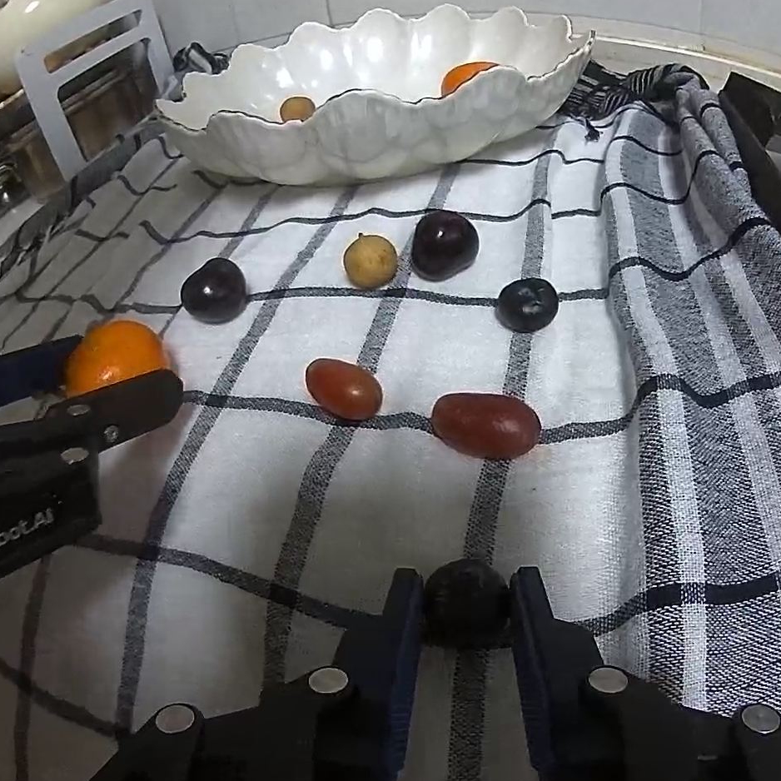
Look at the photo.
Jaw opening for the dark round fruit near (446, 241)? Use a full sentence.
A gripper closing on the dark round fruit near (446, 241) needs an opening of about 2.7 cm.

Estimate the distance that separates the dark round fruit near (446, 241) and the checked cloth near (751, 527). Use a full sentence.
As the crow flies, the dark round fruit near (446, 241) to the checked cloth near (751, 527) is 14.9 cm.

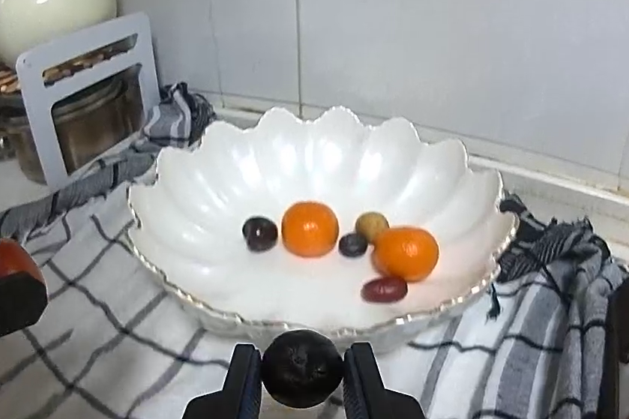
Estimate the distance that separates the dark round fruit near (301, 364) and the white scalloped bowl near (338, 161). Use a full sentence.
As the crow flies, the dark round fruit near (301, 364) to the white scalloped bowl near (338, 161) is 34.0 cm.

